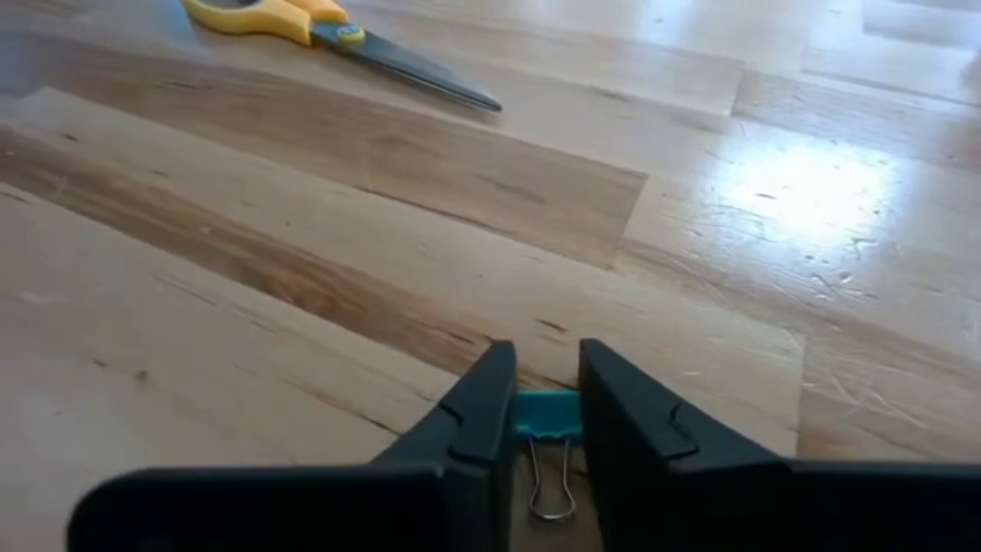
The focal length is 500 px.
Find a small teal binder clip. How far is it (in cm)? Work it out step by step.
Pixel: (549, 420)
Edge pixels: (549, 391), (549, 520)
Size in pixels = 520 − 391 = 129 px
Actual size ≈ 2.4 cm
Depth = focal length × actual size / size in pixels = 500 × 2.4 / 129 = 9.3 cm
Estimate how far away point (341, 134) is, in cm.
17.2
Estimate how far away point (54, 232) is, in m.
0.143
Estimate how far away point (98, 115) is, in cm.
18.1
